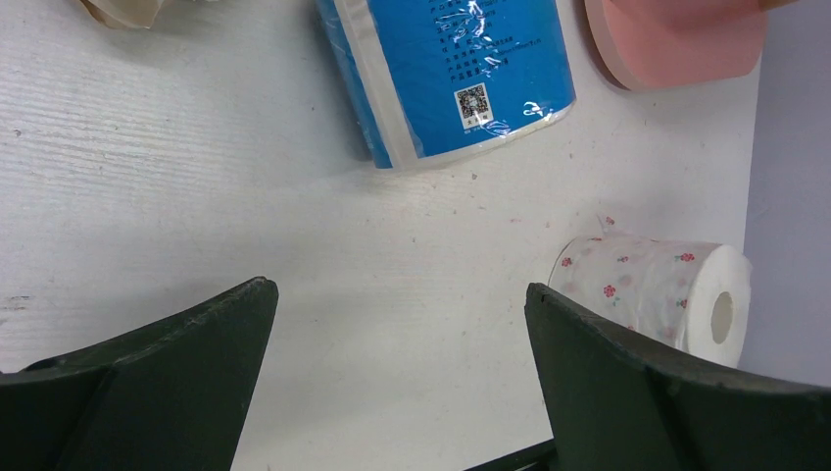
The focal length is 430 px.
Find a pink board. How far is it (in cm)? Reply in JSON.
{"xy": [673, 43], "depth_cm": 41.2}
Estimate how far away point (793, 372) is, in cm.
59.8
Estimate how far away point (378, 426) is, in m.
0.274
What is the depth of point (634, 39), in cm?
37.1
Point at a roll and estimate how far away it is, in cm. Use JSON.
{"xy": [454, 66], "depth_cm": 16.9}
